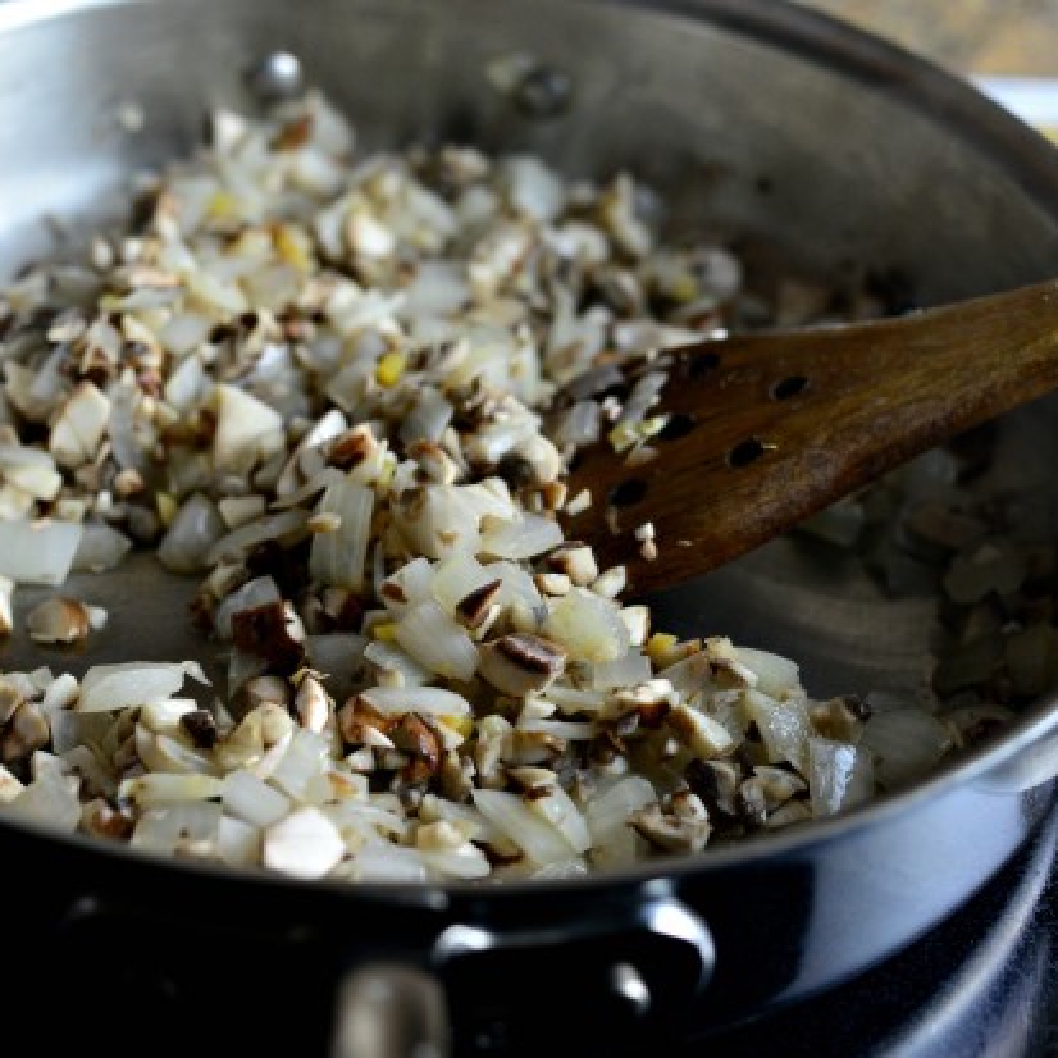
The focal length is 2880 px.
Measured from the camera, the chopped onion at pixel (129, 685) is 50.7 centimetres away.
From the camera's viewpoint, the farther of the spot at (1051, 318) and the spot at (426, 298) is the spot at (426, 298).
distance from the white onion piece at pixel (418, 700) to the chopped onion at pixel (129, 685) is roughly 5.2 centimetres
The white onion piece at pixel (418, 700) has a depth from the camera of 49.6 centimetres.
The camera's distance to the spot at (1056, 472) comes out to 56.6 centimetres.
The camera's distance to the spot at (165, 641) comes out to 54.0 centimetres.
